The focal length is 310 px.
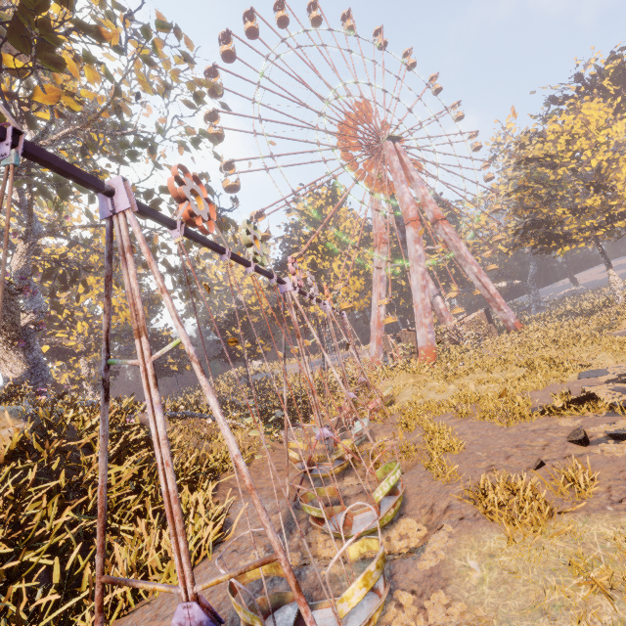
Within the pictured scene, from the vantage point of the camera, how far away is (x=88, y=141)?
14586 millimetres

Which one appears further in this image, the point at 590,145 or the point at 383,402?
the point at 590,145

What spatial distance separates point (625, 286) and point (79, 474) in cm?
8742

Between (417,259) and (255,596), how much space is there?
31568 mm

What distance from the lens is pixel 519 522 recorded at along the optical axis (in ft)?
18.1

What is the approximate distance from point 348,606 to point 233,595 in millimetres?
1847

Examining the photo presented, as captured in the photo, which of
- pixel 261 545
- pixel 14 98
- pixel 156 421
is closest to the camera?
pixel 156 421

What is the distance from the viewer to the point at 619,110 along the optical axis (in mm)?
38094

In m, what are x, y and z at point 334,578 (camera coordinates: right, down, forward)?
(0.37, 4.70, 5.54)

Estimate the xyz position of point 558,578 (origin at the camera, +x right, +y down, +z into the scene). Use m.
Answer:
(3.35, 3.61, 4.26)

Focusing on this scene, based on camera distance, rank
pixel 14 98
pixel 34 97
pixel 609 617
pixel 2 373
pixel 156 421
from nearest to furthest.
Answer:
pixel 156 421 < pixel 609 617 < pixel 34 97 < pixel 14 98 < pixel 2 373

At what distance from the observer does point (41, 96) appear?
34.8 feet

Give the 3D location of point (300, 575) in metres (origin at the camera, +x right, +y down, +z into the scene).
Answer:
(-0.22, 4.83, 5.76)

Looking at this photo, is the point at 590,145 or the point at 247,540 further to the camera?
the point at 590,145

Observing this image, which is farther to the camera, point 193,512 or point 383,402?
point 383,402

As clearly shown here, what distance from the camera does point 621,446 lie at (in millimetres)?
7082

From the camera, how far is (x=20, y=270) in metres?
18.2

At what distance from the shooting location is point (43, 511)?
22.9ft

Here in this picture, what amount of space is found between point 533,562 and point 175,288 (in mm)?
30706

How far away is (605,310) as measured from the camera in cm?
2942

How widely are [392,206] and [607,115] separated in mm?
21250

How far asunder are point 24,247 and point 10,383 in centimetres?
836

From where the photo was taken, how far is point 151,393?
326 cm
